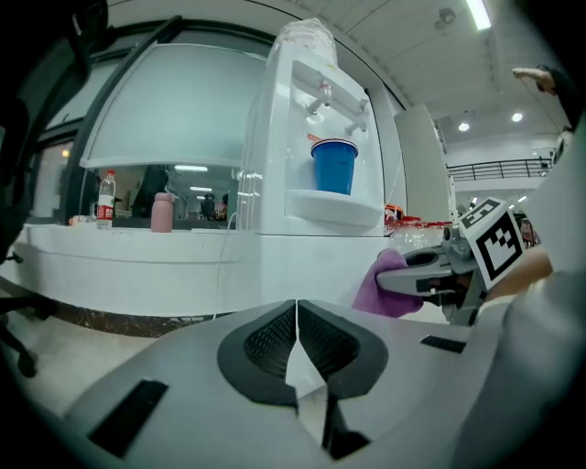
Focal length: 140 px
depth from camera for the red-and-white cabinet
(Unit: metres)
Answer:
not in this picture
Between the spot at pixel 393,212 and the dispenser, what's closest to the camera?
Answer:
the dispenser
